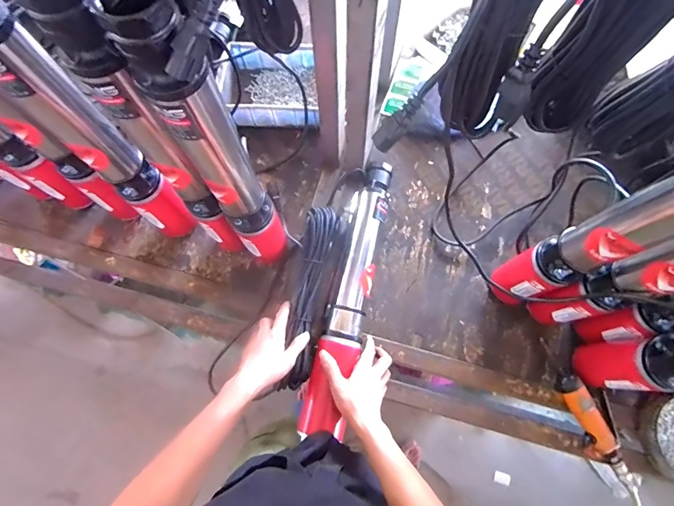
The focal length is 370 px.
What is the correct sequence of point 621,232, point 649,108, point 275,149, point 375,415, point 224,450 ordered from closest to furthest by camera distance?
point 649,108 → point 621,232 → point 375,415 → point 275,149 → point 224,450

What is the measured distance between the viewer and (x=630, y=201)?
41.7 cm

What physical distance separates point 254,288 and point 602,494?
157.4 centimetres

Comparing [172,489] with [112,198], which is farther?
[112,198]

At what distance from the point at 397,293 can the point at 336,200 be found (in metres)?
0.243

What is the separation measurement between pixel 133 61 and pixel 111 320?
1596mm

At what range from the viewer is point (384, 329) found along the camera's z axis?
2.372ft

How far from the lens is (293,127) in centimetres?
83.9

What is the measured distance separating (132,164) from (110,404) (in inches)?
57.02

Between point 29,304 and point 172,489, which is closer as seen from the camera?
point 172,489

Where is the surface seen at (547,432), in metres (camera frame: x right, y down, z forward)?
(0.377, 0.321, 0.661)

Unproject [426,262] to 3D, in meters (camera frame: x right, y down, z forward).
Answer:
(0.182, 0.020, 0.753)

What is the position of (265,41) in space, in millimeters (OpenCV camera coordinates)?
(-94, -277, 485)

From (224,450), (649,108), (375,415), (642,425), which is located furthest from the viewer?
(224,450)

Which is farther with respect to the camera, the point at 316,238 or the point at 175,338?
the point at 175,338

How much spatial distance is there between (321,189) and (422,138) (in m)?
0.256

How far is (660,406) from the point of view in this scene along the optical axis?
0.645 m

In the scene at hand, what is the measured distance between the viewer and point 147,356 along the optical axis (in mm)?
1569

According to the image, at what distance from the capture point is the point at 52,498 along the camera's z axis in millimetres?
1498

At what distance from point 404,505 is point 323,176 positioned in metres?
0.605

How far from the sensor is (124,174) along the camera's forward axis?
564mm

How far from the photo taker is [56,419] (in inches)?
63.12

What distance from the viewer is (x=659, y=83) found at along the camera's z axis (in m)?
0.360
